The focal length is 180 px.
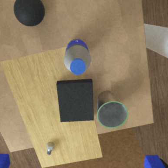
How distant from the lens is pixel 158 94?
1510mm

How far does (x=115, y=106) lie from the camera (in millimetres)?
559

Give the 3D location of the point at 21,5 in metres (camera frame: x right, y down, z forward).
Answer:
(-0.139, -0.176, 0.394)

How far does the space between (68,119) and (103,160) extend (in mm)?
532

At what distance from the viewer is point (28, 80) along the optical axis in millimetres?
535

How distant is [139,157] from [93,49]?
0.693 meters

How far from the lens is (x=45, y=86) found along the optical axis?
0.545 meters

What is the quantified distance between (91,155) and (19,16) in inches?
20.11

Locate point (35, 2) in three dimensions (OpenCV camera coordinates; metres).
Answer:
(-0.109, -0.185, 0.402)

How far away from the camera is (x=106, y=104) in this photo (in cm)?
57.3

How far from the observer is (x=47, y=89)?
0.549 meters

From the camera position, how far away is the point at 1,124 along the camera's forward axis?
589 millimetres

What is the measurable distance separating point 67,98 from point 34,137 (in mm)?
205

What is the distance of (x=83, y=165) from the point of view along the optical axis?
96.6 cm

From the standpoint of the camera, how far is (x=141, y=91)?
0.566 m

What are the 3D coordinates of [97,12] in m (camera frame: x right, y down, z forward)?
(0.035, -0.189, 0.473)
